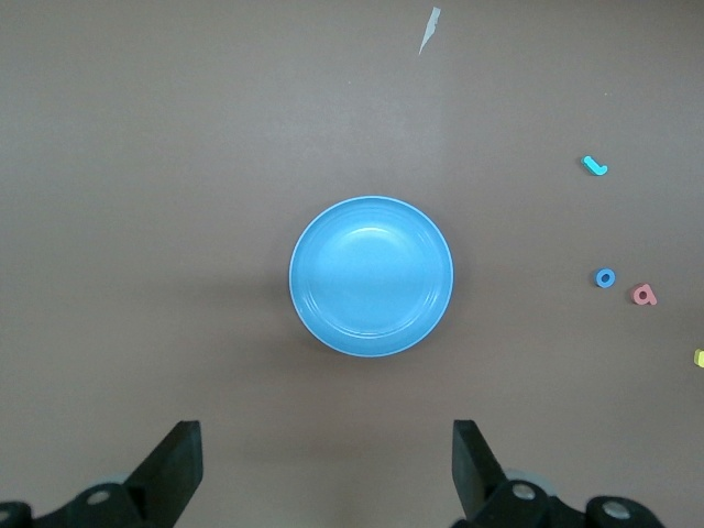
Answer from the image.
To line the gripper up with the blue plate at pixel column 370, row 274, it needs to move 2.8 cm right.
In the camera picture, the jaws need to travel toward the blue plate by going up.
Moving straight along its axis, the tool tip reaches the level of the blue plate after 37.1 cm.
